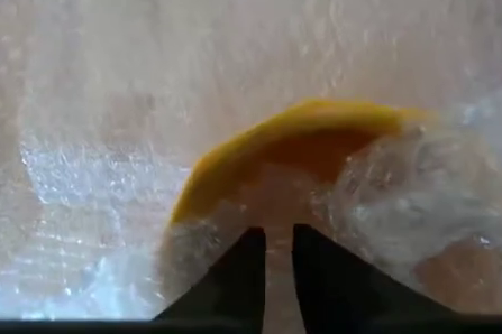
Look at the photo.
<question>Whether the bubble wrap at column 98, row 77 is to the gripper's right. (yes/no)</question>
<answer>no</answer>
<question>4 cm forward along the gripper axis — would that still leave it short of the bubble wrap at column 98, row 77? (yes/no)</question>
<answer>yes</answer>
<question>Tell me the up/down offset of the bubble wrap at column 98, row 77 relative to the end effector's line of sight in the wrist image.</question>
<answer>up by 4.2 cm</answer>
